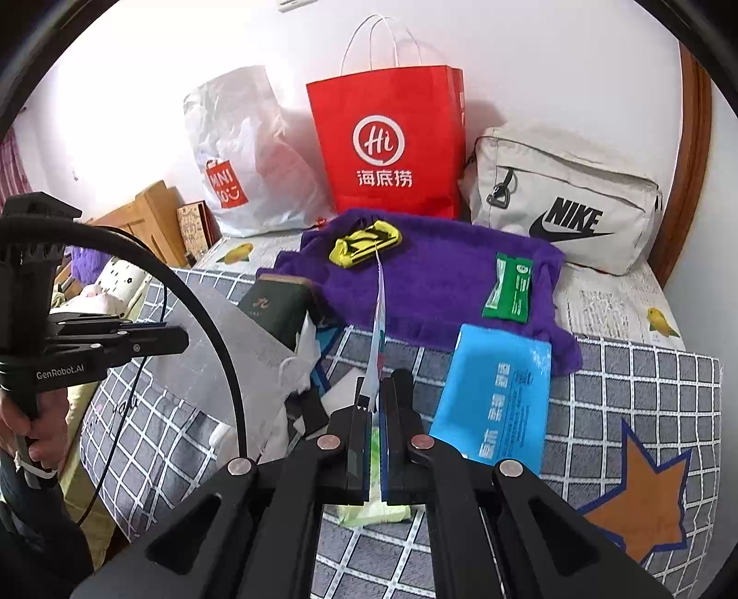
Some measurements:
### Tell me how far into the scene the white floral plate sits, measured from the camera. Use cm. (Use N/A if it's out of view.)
N/A

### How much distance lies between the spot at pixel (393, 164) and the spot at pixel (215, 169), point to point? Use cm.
31

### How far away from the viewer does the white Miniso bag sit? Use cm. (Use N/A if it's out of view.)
37

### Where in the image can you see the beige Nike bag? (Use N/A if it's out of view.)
(563, 203)

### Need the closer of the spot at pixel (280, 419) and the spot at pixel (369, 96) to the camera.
spot at pixel (280, 419)

